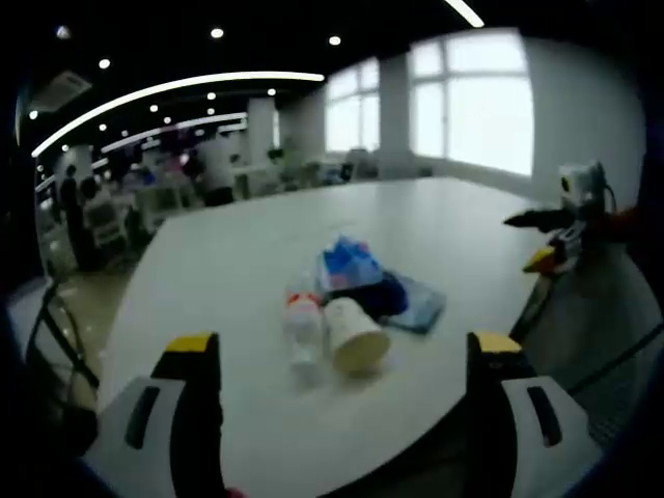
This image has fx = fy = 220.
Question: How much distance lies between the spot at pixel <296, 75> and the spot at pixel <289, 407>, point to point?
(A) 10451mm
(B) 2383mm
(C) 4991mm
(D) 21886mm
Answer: (C) 4991mm

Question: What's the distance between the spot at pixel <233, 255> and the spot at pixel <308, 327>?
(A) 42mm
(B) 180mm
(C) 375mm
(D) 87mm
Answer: (C) 375mm

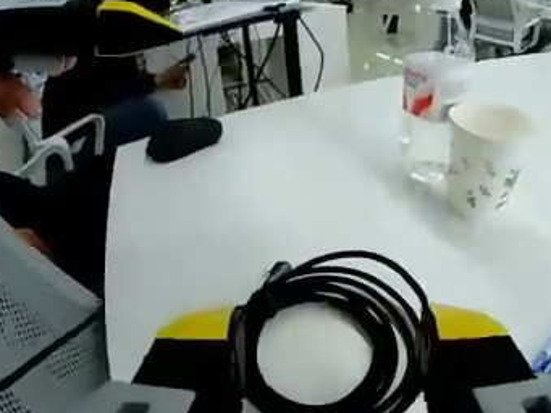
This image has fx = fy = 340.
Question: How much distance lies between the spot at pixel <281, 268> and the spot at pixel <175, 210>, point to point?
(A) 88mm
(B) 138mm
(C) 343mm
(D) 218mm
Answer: (B) 138mm

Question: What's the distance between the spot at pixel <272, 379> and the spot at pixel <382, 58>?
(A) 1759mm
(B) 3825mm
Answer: (B) 3825mm

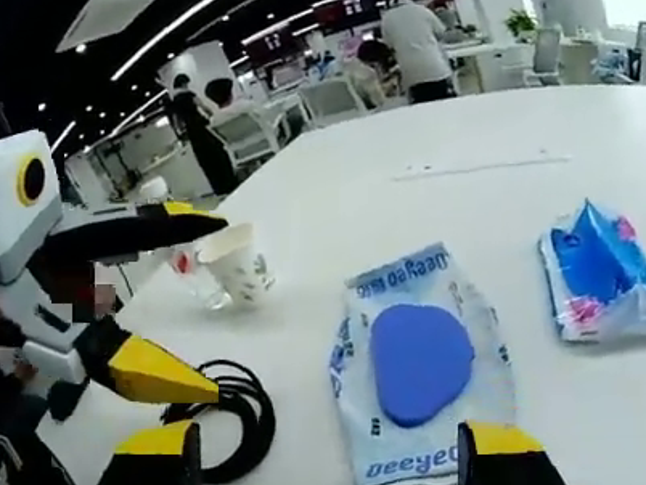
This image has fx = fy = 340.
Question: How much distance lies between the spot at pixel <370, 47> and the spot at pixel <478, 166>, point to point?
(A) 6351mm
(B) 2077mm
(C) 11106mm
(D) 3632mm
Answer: (B) 2077mm

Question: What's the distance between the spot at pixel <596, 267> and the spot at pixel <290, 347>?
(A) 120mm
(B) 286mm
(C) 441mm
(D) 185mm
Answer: (B) 286mm

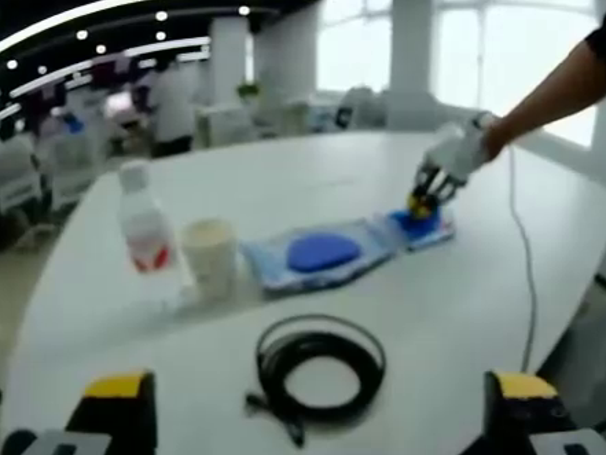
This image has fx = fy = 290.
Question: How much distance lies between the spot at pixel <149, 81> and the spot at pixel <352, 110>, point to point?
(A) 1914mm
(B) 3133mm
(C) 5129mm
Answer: (A) 1914mm

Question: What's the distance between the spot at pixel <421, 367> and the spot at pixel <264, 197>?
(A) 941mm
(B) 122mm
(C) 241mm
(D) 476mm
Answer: (D) 476mm

